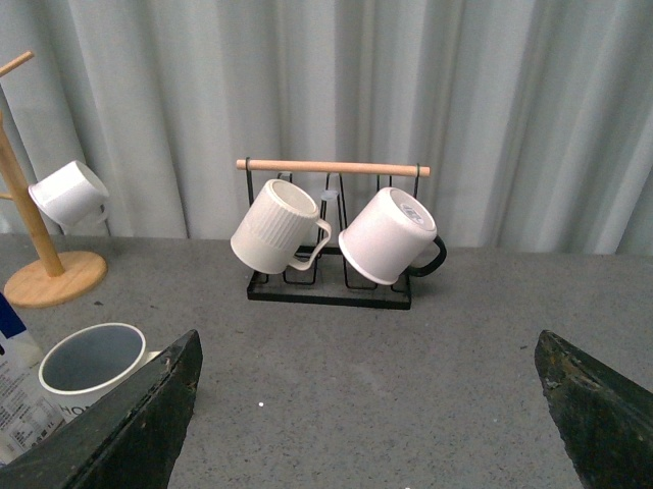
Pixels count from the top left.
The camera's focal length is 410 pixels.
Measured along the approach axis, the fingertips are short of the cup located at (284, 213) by 359 millimeters.
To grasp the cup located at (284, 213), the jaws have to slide left.
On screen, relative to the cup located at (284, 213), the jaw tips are lower.
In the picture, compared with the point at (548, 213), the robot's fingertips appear lower.
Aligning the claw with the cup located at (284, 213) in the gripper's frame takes 60 millimeters left and 133 millimeters down.
